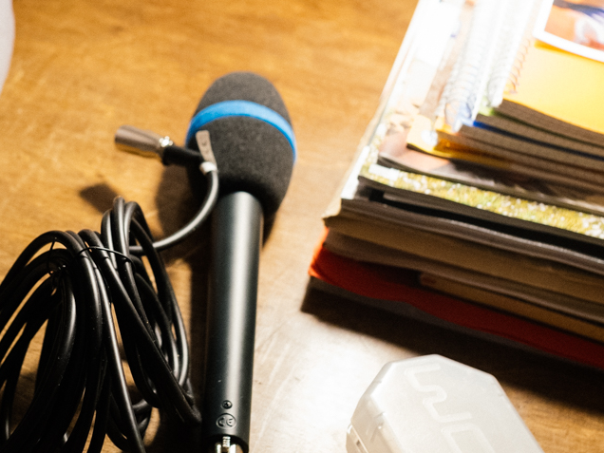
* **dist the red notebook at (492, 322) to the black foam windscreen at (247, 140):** 171 mm
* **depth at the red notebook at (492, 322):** 744 mm
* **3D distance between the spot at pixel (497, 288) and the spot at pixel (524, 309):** 21 mm
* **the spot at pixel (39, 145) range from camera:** 846 mm
